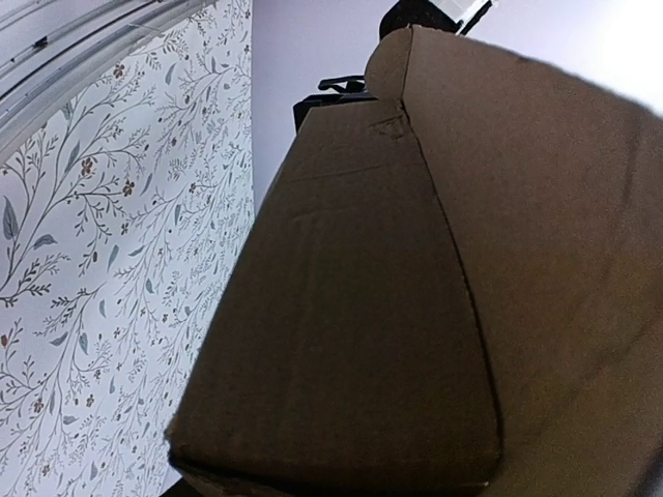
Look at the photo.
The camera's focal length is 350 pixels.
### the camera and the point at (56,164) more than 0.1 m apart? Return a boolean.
true

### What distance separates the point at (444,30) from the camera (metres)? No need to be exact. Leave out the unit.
0.25

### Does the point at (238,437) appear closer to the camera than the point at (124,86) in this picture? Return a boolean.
true

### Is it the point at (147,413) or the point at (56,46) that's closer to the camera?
point at (56,46)

